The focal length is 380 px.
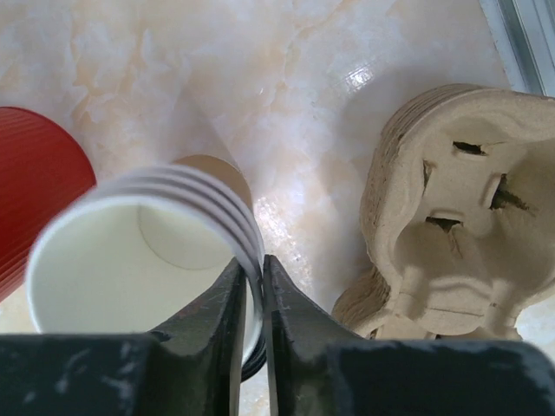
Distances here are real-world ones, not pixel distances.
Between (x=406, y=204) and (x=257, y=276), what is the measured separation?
3.27 inches

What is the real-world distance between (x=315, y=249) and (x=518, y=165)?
0.134 meters

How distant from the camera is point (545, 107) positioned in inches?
6.17

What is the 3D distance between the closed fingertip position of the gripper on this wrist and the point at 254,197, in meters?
0.115

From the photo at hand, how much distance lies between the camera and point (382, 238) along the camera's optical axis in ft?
0.595

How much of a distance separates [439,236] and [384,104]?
0.086 m

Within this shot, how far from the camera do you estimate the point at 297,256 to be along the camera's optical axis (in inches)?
10.88

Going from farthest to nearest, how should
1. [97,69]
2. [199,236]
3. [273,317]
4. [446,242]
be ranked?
[97,69] > [446,242] > [199,236] > [273,317]

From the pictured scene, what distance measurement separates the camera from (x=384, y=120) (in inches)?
9.36

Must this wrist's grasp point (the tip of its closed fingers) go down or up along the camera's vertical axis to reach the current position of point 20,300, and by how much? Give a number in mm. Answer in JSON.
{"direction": "down", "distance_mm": 55}

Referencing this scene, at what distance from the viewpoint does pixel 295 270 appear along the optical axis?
281 millimetres

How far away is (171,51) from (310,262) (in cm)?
17.0

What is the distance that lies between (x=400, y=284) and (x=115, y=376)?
7.13 inches

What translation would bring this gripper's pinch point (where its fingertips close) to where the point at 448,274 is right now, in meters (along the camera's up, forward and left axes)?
(-0.013, 0.046, -0.097)

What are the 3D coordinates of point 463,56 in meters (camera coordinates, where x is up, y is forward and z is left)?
(0.089, 0.223, -0.109)

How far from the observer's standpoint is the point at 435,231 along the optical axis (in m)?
0.217

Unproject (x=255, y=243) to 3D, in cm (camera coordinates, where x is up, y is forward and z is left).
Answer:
(-1.4, 14.5, 0.9)

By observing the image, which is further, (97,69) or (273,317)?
(97,69)

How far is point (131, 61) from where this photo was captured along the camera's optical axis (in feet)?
0.752

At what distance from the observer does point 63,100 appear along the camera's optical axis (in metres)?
0.239

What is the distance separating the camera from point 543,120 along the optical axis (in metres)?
0.159

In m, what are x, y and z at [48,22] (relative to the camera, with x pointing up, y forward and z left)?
(0.113, 0.222, 0.139)

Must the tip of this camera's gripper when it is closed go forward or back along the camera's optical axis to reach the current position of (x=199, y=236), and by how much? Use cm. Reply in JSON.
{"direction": "forward", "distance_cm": 3.9}

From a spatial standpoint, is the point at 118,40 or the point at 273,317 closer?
the point at 273,317

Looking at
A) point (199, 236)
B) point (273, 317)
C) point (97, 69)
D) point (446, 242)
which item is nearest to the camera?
point (273, 317)

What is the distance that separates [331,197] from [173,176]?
14.1 centimetres

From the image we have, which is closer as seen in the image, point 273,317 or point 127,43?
point 273,317
